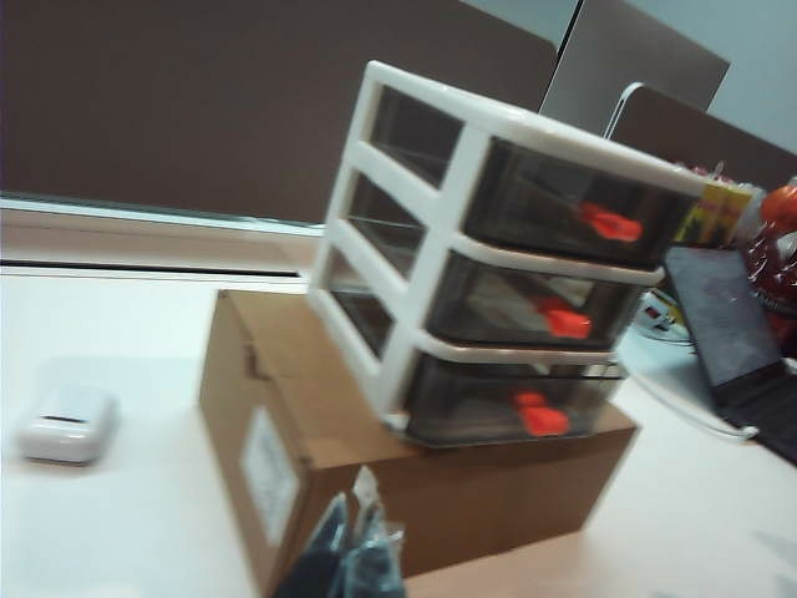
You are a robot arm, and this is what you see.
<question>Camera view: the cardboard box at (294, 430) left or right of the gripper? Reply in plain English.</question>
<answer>From what I can see, left.</answer>
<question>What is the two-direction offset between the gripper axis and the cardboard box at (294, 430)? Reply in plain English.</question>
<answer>Move the gripper 0.046 m left and 0.103 m down.</answer>
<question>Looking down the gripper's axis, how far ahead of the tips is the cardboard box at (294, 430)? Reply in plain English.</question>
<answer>Around 0.137 m to go.</answer>
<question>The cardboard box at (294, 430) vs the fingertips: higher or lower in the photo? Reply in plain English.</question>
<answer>The cardboard box at (294, 430) is higher in the photo.</answer>
